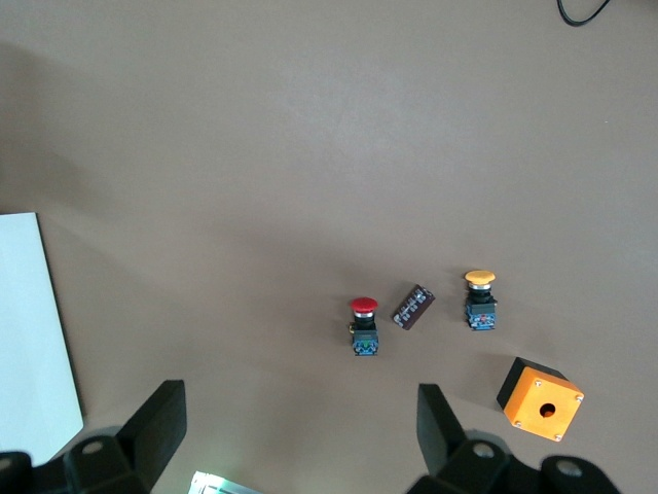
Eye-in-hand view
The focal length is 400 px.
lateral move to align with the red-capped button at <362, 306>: Right 57 mm.
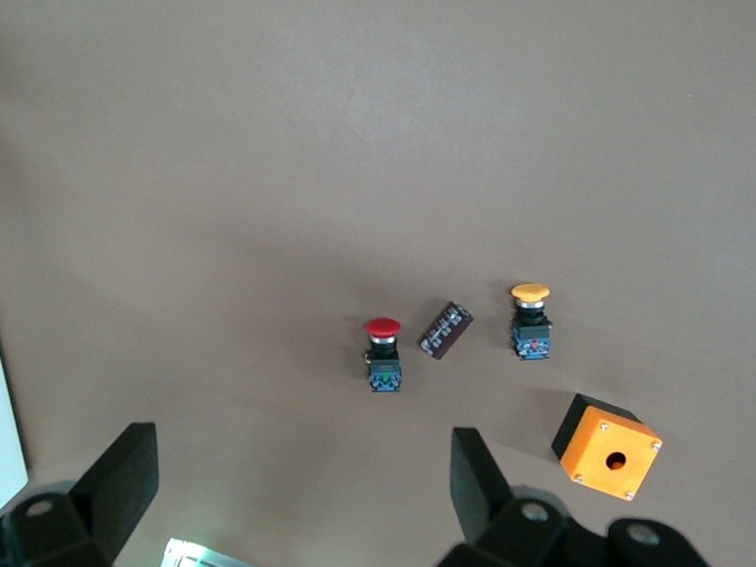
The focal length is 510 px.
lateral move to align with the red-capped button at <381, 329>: Right 57 mm.
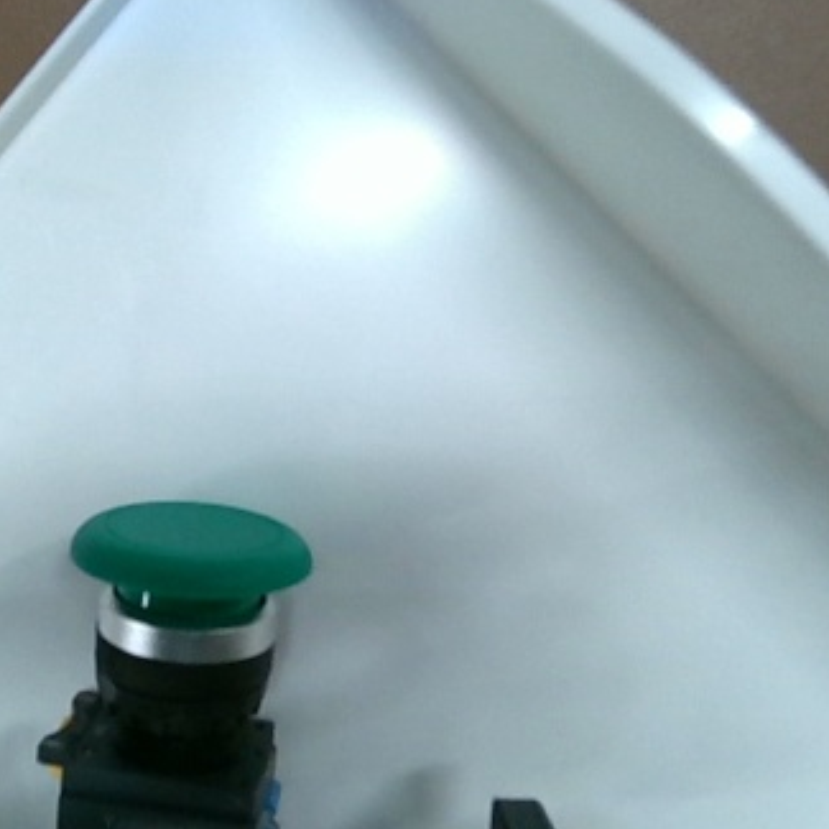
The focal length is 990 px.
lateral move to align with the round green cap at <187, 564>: Left 7 mm.
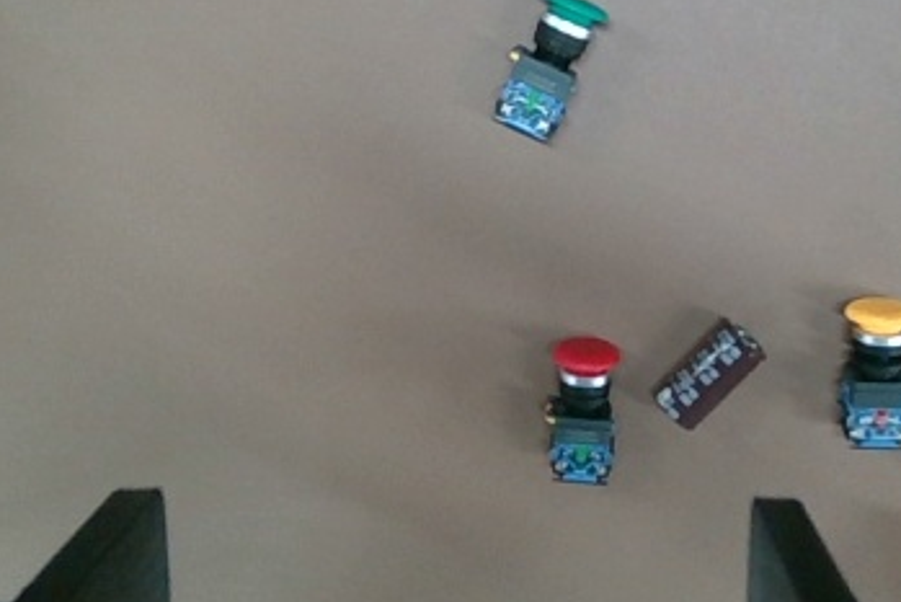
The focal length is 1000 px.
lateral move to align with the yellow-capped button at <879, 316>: Right 202 mm.
